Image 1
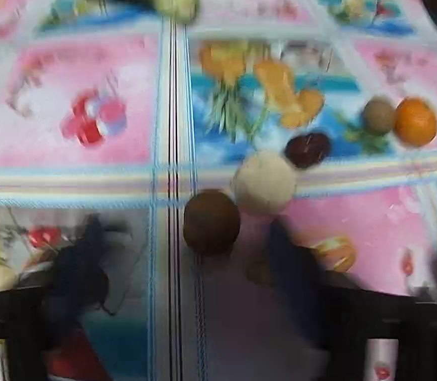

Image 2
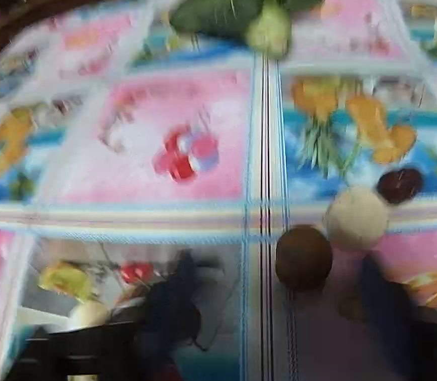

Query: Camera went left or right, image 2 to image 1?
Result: right
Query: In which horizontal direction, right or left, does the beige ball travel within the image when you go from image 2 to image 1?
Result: left
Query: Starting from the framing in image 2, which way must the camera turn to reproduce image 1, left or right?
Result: right
